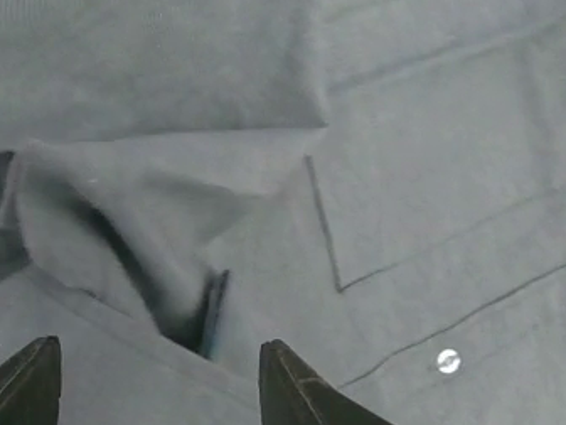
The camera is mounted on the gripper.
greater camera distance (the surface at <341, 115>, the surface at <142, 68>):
The surface at <341, 115>
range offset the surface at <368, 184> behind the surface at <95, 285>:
10.0 centimetres
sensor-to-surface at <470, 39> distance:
30.8 centimetres
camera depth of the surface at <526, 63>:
32.4 centimetres
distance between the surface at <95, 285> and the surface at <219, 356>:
5.0 centimetres
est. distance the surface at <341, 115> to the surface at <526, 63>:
10.2 centimetres
